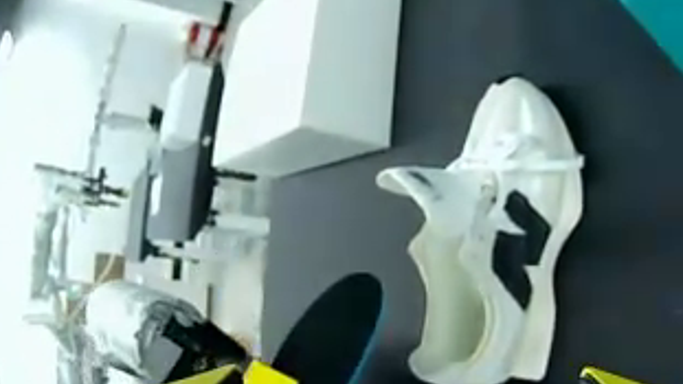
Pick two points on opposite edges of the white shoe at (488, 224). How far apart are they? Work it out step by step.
Real size: about 23.2 cm
Endpoints: (472, 127), (514, 375)
Size in pixels = sqrt((514 - 472)^2 + (375 - 127)^2) = 252 px
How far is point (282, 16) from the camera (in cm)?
65.9
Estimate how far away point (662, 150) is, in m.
0.342
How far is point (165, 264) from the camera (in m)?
3.587
